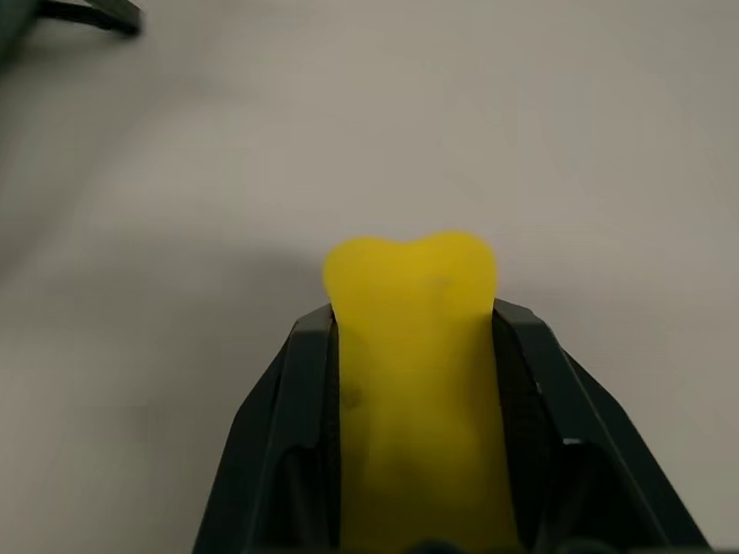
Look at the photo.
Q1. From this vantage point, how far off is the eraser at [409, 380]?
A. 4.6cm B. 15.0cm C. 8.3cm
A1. C.

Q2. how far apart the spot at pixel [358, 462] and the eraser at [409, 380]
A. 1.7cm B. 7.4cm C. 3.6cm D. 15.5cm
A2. A.

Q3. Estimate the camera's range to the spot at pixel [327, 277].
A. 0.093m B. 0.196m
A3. A.

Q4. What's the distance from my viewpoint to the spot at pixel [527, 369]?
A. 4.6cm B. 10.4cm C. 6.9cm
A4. C.

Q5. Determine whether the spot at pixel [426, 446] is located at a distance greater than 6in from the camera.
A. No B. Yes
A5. A.

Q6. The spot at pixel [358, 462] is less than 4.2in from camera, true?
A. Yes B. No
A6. A.

